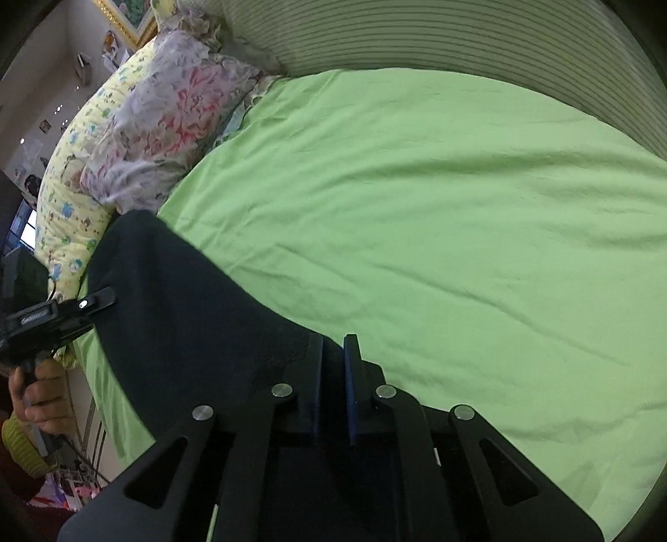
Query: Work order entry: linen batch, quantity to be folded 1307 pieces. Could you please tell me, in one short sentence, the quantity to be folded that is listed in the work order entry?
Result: The quantity listed is 1307 pieces.
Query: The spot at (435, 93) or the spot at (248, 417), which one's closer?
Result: the spot at (248, 417)
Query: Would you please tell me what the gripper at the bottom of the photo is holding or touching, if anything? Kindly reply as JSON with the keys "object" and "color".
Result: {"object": "cloth garment", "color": "black"}
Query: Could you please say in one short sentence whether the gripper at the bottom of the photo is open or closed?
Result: The gripper looks nearly closed, with only a narrow gap between its fingertips.
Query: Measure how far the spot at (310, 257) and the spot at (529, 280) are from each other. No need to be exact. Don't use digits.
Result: eighteen centimetres
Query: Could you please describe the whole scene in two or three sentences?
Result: A wide-angle view looks down on a bed covered with a light green sheet, with a dark piece of cloth lying on it and patterned pillows at the upper left. Black gripper fingers reach in from the bottom of the photo. At the left edge, a hand holds another black handheld device, whose tip is at the dark cloth.
